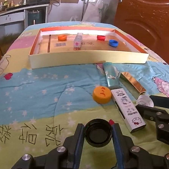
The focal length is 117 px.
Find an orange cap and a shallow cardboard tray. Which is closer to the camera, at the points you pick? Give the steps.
Orange cap: at (102, 94), depth ~ 18.1 cm
Shallow cardboard tray: at (88, 58), depth ~ 24.6 cm
Comparison: 18.1 < 24.6
Answer: orange cap
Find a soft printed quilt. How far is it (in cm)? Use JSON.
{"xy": [33, 96], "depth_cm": 16.5}
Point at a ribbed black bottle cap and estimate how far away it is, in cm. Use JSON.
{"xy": [98, 135], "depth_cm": 11.8}
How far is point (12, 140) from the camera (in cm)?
11.0
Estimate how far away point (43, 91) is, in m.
0.177
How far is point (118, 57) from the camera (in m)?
0.269
